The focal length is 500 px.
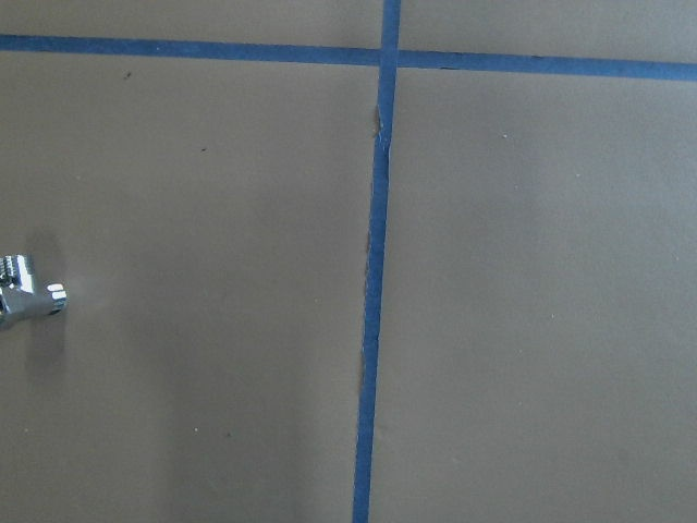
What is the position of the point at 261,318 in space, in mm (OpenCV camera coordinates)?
(-55, 37, 315)

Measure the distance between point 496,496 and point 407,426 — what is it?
0.070 meters

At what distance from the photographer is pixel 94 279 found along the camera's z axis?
31.7 cm

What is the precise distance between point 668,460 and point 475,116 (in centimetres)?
24.3

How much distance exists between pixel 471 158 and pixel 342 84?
90 mm

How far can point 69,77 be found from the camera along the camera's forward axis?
31.2 cm

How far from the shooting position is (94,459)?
1.056 feet

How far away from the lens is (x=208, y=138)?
311mm

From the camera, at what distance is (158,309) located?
31.6 centimetres

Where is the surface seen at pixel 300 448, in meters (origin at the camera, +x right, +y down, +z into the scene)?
(-0.031, 0.119, 0.317)

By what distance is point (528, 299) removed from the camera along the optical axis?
30.9 cm

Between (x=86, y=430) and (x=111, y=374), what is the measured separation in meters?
0.041

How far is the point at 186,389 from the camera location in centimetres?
31.8

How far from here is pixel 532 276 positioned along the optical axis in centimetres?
30.8

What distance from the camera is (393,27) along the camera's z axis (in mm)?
304

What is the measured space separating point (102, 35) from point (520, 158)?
0.267 metres

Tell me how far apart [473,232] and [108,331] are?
0.776ft

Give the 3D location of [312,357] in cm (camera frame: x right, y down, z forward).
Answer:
(-2.4, 6.1, 31.5)
